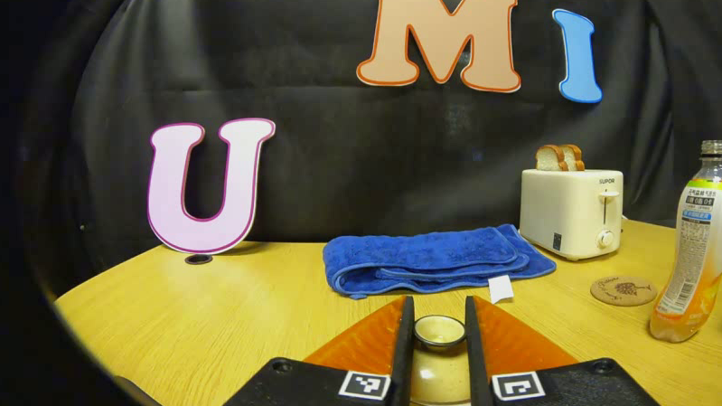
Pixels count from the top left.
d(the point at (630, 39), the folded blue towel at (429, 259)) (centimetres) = 110.7
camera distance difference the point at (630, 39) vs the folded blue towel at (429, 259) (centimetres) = 8.3
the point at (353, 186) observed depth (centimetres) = 61.1
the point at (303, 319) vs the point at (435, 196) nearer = point at (303, 319)
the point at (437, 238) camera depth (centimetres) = 53.7
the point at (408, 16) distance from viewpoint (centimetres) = 52.4
